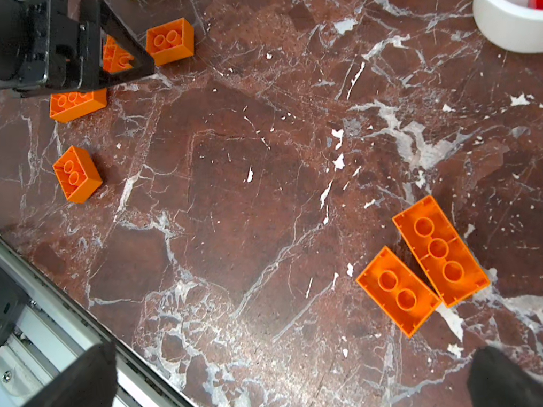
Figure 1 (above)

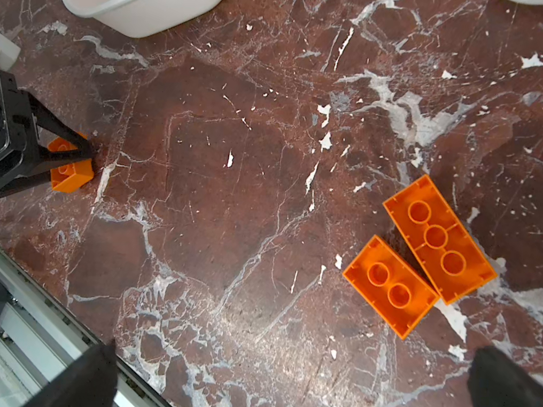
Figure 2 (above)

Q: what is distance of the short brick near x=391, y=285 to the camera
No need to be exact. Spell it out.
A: two hundred fifteen millimetres
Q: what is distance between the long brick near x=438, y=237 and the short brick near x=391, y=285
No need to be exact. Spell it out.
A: thirty-nine millimetres
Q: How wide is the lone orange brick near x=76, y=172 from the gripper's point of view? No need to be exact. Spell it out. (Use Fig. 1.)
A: forty-three millimetres
